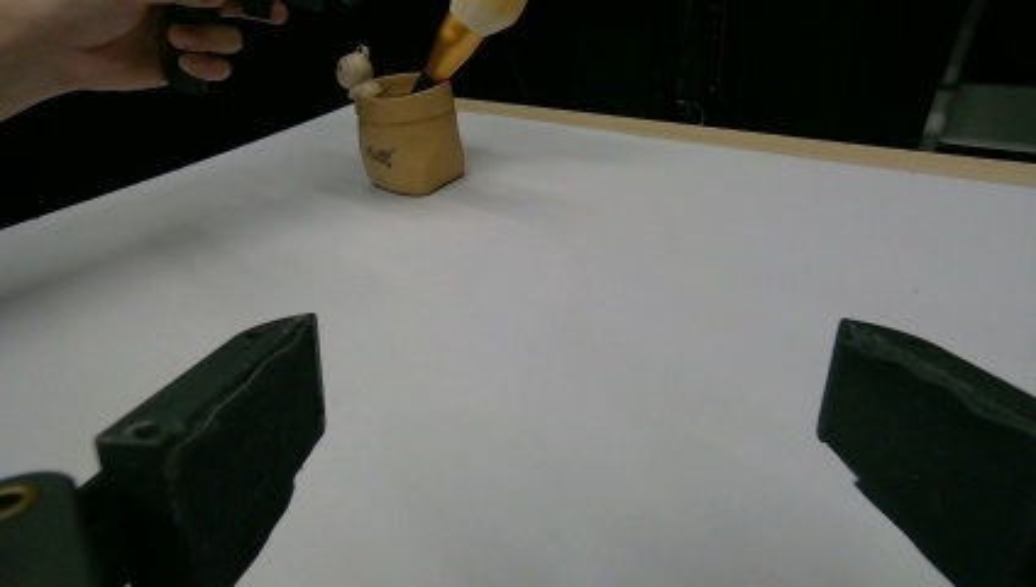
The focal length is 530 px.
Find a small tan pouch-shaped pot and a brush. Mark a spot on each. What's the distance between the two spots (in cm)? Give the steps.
Small tan pouch-shaped pot: pixel (411, 150), depth: about 39.9 cm
Brush: pixel (458, 40), depth: about 37.4 cm
Difference in the image plane: about 8.1 cm
Depth difference = 39.9 - 37.4 = 2.5 cm
Distance = sqrt(difference in the image plane^2 + depth difference^2) = sqrt(8.1^2 + 2.5^2) = 8.5 cm
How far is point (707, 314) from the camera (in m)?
0.259
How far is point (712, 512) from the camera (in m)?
0.176
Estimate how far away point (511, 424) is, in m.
0.219
